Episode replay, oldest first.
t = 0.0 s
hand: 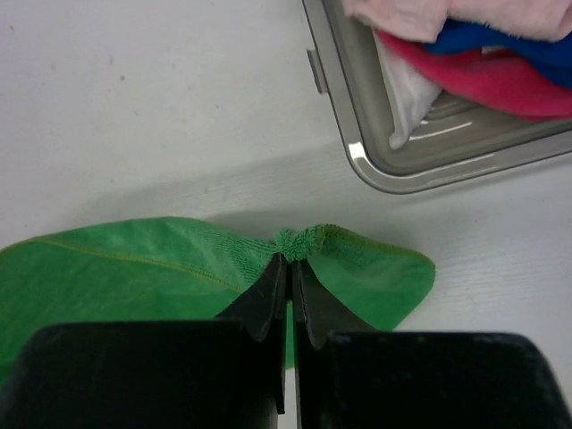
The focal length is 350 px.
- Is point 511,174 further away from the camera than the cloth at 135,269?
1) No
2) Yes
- 1)
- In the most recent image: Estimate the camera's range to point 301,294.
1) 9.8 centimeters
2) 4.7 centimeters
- 1)
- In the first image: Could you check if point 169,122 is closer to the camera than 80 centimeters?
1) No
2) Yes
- 2)
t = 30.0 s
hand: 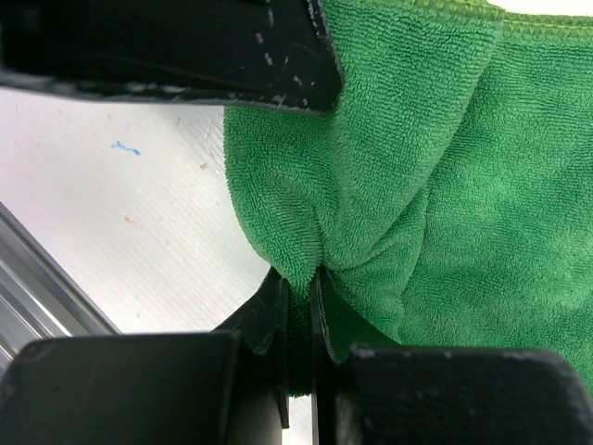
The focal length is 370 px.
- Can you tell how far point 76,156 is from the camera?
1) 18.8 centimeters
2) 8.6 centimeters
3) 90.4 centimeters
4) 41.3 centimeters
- 1)
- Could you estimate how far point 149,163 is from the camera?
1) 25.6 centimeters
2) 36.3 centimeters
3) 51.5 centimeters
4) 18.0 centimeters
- 4)
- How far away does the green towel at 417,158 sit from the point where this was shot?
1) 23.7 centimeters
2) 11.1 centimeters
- 2)
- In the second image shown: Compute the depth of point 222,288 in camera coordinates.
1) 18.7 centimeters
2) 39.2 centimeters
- 1)
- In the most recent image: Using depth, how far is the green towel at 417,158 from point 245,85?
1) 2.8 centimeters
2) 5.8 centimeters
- 2)
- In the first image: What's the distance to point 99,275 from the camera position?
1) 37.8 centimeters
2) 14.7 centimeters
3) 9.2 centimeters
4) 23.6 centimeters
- 1)
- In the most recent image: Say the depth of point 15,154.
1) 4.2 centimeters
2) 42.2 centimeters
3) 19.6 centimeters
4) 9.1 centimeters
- 3)
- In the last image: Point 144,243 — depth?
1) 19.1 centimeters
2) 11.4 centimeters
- 1)
